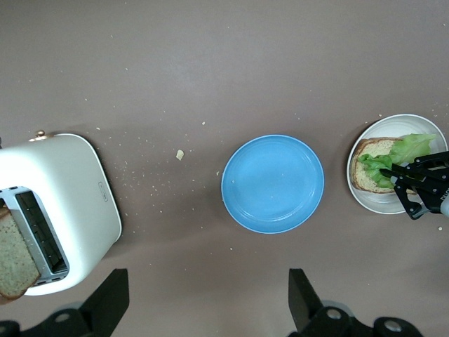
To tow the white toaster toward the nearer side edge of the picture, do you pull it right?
no
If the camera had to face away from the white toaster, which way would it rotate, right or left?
right
